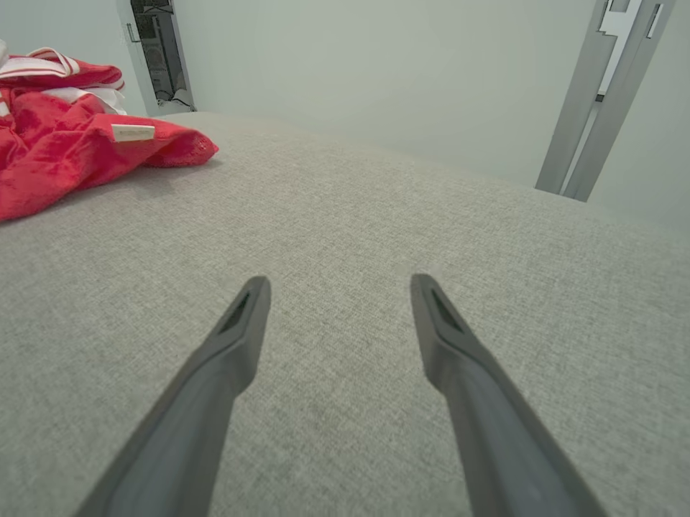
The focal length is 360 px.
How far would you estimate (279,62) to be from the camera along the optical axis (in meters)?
0.777

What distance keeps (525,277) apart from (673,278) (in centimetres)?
8.5

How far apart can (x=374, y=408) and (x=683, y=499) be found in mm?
96

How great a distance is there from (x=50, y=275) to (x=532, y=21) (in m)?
0.608

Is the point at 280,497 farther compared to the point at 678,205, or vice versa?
the point at 678,205

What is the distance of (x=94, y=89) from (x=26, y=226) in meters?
0.205

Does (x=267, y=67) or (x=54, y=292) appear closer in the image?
(x=54, y=292)

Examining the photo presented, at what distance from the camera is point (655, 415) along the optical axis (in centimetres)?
12.7

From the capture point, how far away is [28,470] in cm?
11.1

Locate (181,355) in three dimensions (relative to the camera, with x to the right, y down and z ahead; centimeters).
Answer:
(-6.9, 4.1, 14.5)

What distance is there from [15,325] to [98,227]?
3.33 inches

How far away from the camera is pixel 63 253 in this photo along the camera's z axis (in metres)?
0.204

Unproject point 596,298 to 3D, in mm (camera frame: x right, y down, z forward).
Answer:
(123, 20, 176)

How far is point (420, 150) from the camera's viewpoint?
2.187 ft

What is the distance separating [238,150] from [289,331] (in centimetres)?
24.7

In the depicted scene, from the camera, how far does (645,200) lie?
1.627ft

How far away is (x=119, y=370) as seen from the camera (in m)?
0.140

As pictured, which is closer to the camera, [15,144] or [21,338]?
[21,338]

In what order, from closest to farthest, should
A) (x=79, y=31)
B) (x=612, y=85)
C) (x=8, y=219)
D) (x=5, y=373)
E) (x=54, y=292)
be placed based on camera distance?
(x=5, y=373) < (x=54, y=292) < (x=8, y=219) < (x=612, y=85) < (x=79, y=31)

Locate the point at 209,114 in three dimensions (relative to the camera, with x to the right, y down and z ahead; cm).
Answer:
(-18.9, -20.2, 48.5)

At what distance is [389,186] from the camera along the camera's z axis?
28.1 centimetres

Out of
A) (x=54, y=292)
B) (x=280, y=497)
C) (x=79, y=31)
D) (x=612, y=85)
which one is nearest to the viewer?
(x=280, y=497)

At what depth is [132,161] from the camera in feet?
0.874
